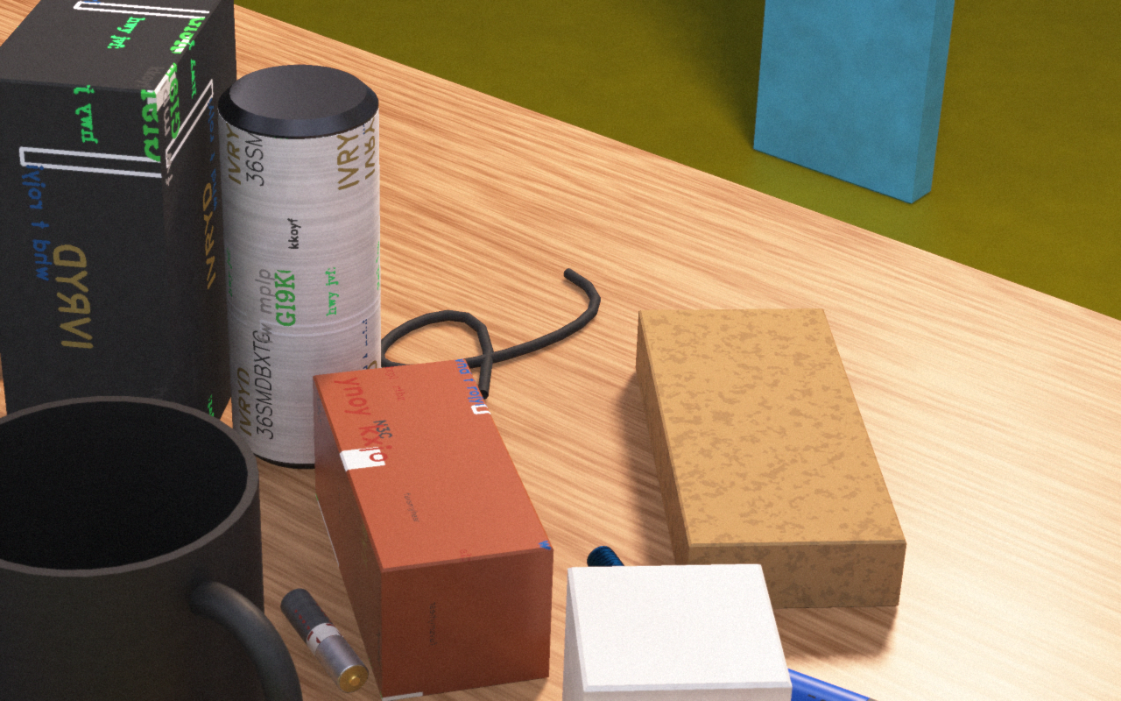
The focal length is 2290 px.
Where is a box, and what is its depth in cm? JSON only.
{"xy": [767, 455], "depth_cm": 77.3}
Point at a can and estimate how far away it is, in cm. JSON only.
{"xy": [298, 246], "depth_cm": 75.6}
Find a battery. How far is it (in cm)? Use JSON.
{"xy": [324, 640], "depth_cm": 70.4}
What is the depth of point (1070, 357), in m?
0.890
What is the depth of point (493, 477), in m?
0.714
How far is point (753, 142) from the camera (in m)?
3.280
